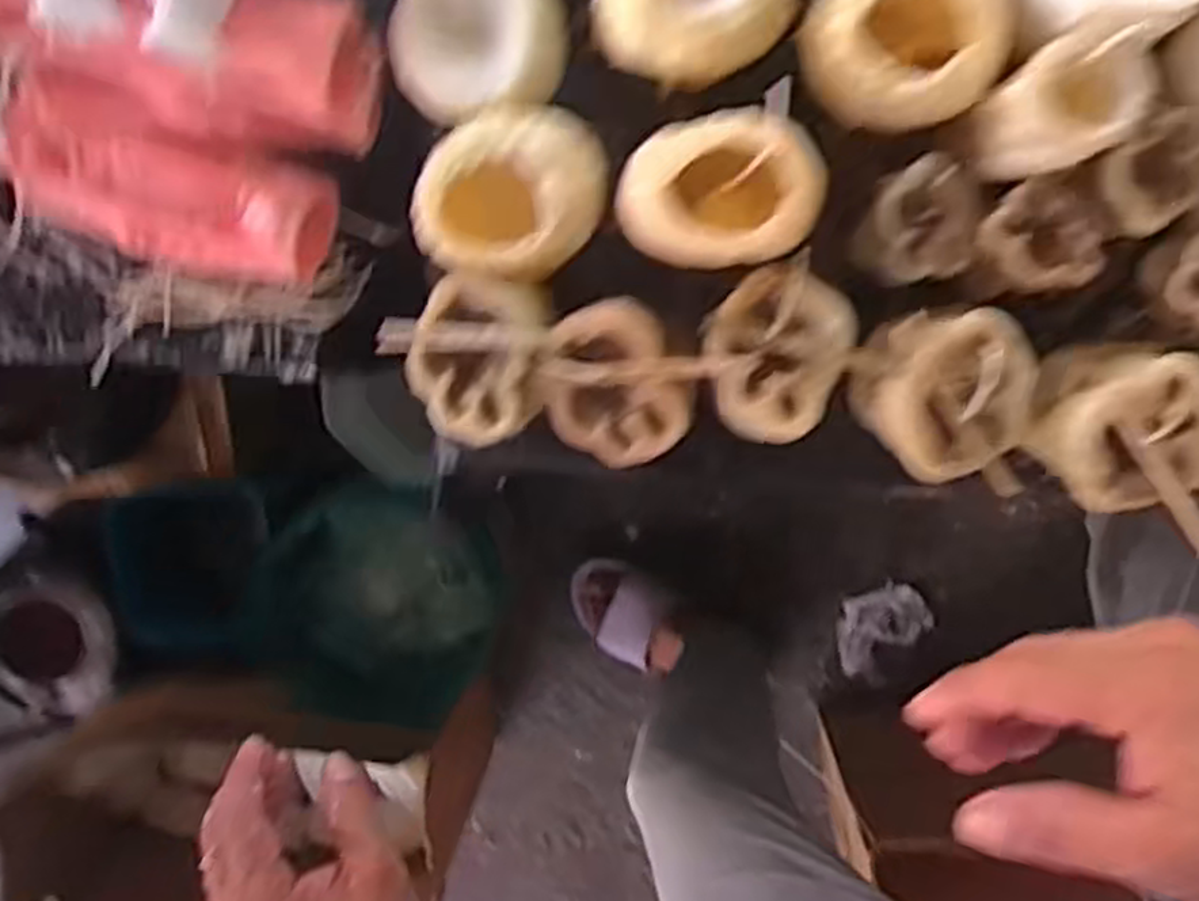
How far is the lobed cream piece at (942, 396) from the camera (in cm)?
43.0
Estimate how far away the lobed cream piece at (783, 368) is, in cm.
43.7
